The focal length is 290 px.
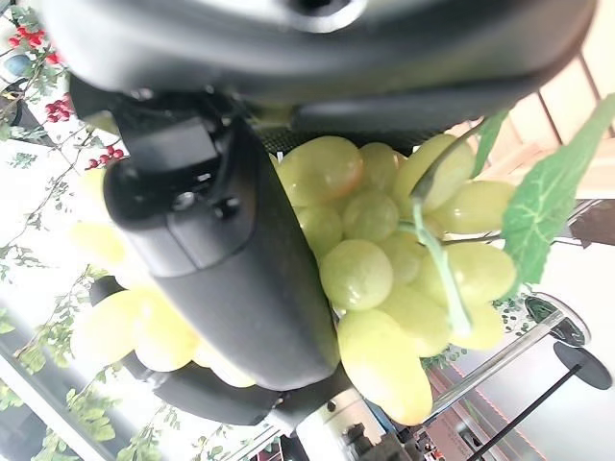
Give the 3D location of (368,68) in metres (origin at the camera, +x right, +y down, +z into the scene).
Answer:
(0.010, -0.029, 0.048)

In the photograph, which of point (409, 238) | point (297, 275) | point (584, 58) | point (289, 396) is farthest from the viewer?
point (584, 58)

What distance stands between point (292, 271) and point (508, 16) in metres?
0.061

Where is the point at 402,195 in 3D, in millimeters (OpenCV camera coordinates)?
(37, -18, 109)

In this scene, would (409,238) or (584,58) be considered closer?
(409,238)

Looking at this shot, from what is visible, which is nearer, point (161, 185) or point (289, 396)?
point (161, 185)

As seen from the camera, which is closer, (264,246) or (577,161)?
(264,246)

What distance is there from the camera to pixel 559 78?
0.343 metres

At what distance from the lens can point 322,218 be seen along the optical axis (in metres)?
0.108

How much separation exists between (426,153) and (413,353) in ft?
0.235

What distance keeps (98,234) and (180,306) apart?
0.228ft

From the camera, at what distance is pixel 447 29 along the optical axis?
0.042 meters

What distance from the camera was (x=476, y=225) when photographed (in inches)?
4.27

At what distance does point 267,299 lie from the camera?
68 millimetres

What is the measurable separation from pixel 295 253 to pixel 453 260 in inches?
2.47

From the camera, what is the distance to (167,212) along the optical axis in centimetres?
5.5

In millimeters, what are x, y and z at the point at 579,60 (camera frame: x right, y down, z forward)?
(303, -201, 309)

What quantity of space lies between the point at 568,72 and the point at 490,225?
0.378m

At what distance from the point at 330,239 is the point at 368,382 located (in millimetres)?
50

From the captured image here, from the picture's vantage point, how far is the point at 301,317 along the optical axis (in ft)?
0.263

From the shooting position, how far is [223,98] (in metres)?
0.053

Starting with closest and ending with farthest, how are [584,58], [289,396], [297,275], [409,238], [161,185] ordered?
[161,185], [297,275], [409,238], [289,396], [584,58]

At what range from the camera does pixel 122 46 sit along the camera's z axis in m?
0.045
